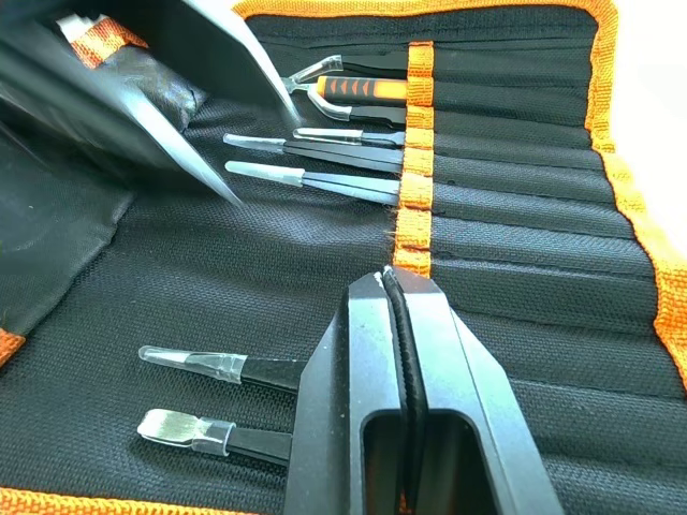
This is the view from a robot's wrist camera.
- The point at <69, 386> nearer to the lens than the point at <596, 43>?
A) No
B) Yes
- B) Yes
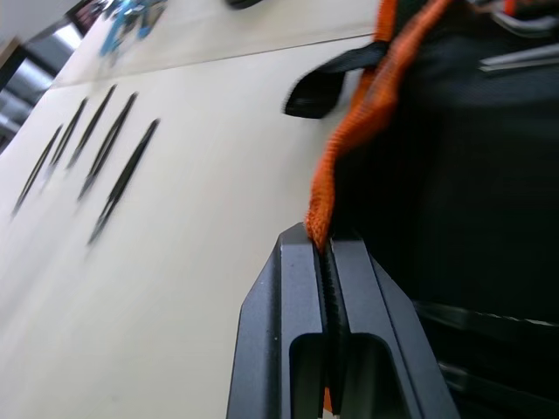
- The point at <348, 268> nearer to the lens than the orange edging at <335, 147>?
A) No
B) Yes
- B) Yes
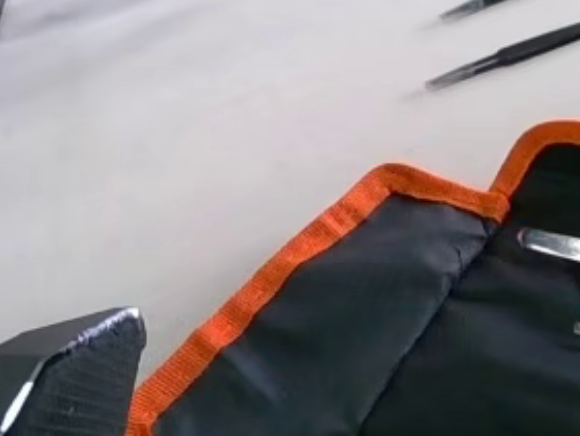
- The point at <490, 199> nearer to the lens than the point at <356, 17>?
A) Yes
B) No
- A) Yes
